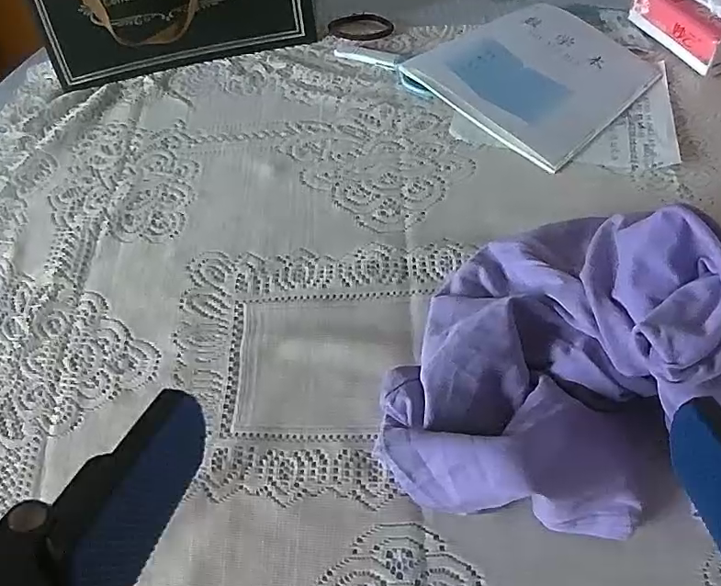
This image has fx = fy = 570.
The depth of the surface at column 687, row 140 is 39.2 centimeters.
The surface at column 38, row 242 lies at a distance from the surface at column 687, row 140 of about 52.9 centimeters.
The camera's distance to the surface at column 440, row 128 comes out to 42.1 centimeters.
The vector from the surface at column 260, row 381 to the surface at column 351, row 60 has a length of 31.0 centimeters.
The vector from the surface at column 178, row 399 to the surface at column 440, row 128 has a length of 36.0 centimeters.
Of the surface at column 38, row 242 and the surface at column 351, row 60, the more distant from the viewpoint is the surface at column 351, row 60.
